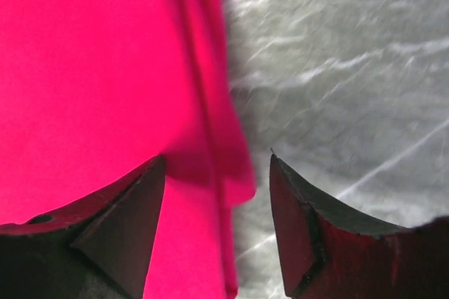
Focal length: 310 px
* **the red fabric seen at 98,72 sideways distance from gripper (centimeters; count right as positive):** -5.4
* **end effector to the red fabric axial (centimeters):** 2.9
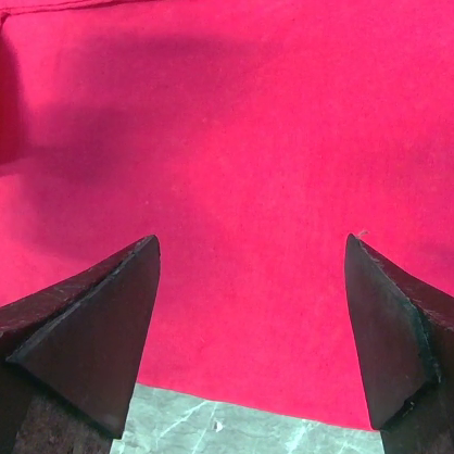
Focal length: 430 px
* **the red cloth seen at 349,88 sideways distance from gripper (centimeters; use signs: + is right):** +5.0
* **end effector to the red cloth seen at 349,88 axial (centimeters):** 11.2
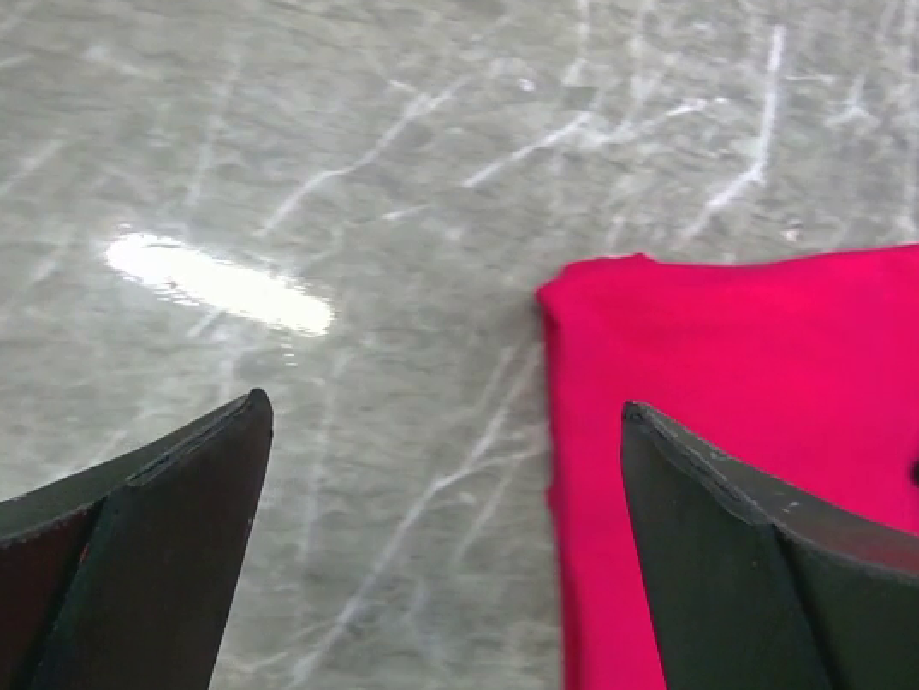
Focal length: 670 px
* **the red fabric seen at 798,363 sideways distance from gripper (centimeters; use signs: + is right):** +18.4
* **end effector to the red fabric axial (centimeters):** 14.1
